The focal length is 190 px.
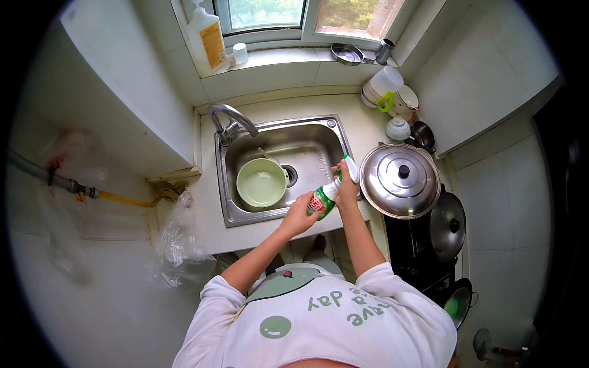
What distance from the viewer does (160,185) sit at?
0.610 metres

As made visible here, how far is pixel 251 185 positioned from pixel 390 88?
74.3 centimetres

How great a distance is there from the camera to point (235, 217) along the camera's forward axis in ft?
2.089

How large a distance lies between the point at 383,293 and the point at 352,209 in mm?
227

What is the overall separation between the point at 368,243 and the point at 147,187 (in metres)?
0.798

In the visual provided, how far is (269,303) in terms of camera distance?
9.90 inches

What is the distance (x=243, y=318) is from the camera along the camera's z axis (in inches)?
8.78

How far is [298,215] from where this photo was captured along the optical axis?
0.429m

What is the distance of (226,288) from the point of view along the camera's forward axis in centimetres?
31.5

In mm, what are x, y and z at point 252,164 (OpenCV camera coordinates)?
(-213, -120, 970)

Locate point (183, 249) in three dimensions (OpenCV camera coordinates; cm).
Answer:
(-29.6, 16.8, 42.4)

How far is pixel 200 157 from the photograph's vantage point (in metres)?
0.671

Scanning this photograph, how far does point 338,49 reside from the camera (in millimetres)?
600

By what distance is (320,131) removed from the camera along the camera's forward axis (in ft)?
2.505

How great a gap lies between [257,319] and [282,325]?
0.133 feet

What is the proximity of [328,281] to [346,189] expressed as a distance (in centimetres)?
23.4

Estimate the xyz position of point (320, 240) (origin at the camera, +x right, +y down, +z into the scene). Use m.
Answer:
(0.200, 0.390, 1.336)

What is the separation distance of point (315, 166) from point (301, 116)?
25.2cm
